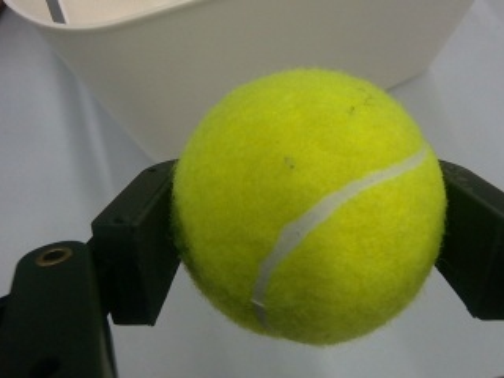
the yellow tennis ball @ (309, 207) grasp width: 6 cm
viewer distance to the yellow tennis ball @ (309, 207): 6 cm
